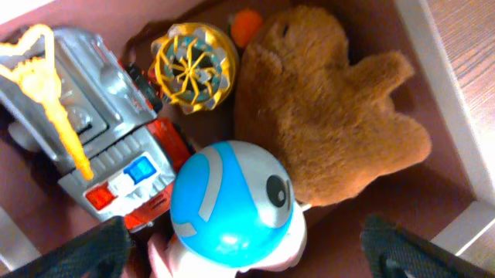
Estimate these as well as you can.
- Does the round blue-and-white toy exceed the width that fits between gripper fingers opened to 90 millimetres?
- no
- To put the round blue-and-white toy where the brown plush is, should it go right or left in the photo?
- right
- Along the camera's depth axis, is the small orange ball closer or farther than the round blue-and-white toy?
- farther
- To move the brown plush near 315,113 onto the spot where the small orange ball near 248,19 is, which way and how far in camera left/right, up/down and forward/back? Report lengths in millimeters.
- left: 34 millimetres, then up: 65 millimetres, then forward: 34 millimetres
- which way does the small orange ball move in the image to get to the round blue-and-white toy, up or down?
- down
